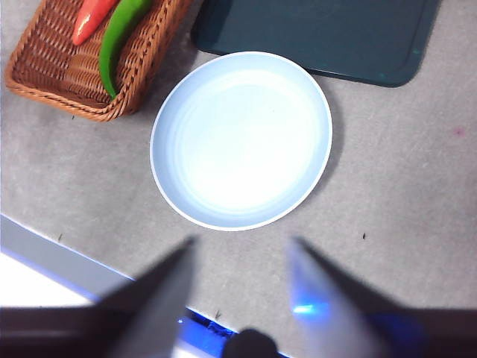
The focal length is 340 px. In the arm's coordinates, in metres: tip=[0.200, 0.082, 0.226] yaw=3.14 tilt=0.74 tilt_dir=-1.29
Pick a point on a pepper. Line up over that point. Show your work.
Pepper: pixel (130, 11)
Where the gripper would land: (299, 280)
Error right in the picture ≈ -0.187 m
Error up in the picture ≈ 0.313 m
Picture right, in the arm's axes = (cos(yaw), sin(yaw)) = (cos(3.14), sin(3.14)) = (-1.000, 0.002)
Picture up, in the arm's axes = (-sin(yaw), cos(yaw)) = (-0.002, -1.000)
Move = error right * picture right + error up * picture up = -0.187 * (-1.000, 0.002) + 0.313 * (-0.002, -1.000) = (0.186, -0.313) m
Target = tip + move = (0.200, 0.082) + (0.186, -0.313) = (0.386, -0.231) m
Length of the move = sqrt(0.186^2 + (-0.313)^2) = 0.364 m
Lined up before the move (within 0.02 m)? 0.364 >= 0.02, so no
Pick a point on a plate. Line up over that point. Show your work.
Plate: pixel (241, 137)
Where the gripper would land: (299, 280)
Error right in the picture ≈ -0.057 m
Error up in the picture ≈ 0.152 m
Picture right, in the arm's axes = (cos(yaw), sin(yaw)) = (cos(3.14), sin(3.14)) = (-1.000, 0.002)
Picture up, in the arm's axes = (-sin(yaw), cos(yaw)) = (-0.002, -1.000)
Move = error right * picture right + error up * picture up = -0.057 * (-1.000, 0.002) + 0.152 * (-0.002, -1.000) = (0.057, -0.152) m
Target = tip + move = (0.200, 0.082) + (0.057, -0.152) = (0.257, -0.070) m
Length of the move = sqrt(0.057^2 + (-0.152)^2) = 0.162 m
Lined up before the move (within 0.02 m)? 0.162 >= 0.02, so no
